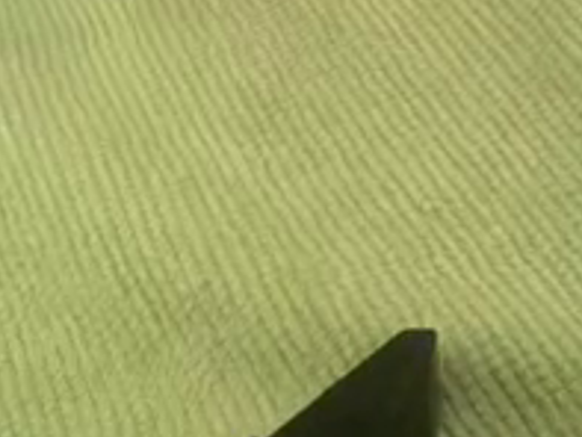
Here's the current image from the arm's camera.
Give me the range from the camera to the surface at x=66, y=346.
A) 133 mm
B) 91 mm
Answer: A
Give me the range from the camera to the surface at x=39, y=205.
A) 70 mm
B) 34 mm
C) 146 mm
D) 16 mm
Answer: C
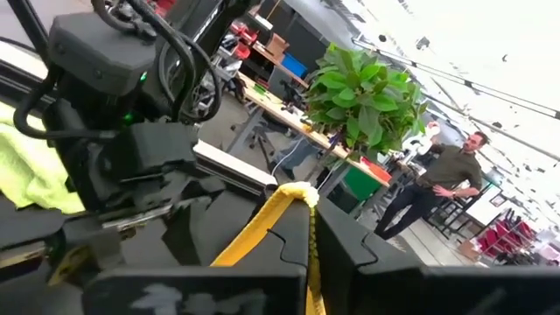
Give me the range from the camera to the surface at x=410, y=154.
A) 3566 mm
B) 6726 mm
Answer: A
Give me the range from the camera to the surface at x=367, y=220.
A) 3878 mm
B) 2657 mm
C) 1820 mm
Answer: A
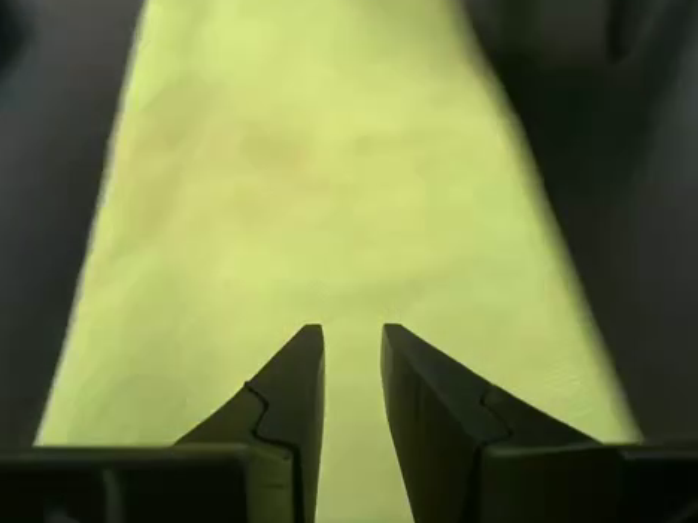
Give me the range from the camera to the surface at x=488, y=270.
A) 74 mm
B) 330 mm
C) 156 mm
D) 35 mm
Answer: C
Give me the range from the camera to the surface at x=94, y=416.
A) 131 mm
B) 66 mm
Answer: A
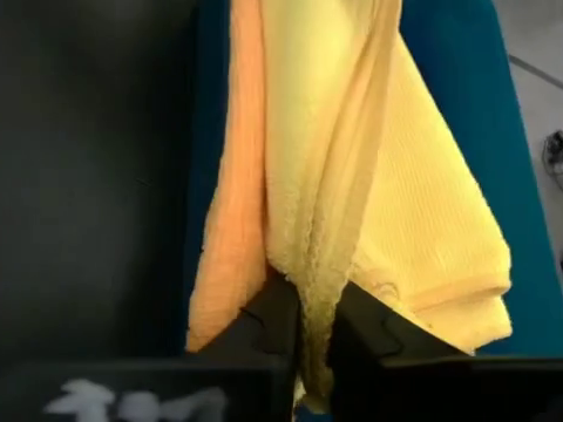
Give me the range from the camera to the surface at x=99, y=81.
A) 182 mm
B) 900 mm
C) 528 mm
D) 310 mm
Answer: A
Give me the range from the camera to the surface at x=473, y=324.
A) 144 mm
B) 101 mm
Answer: A
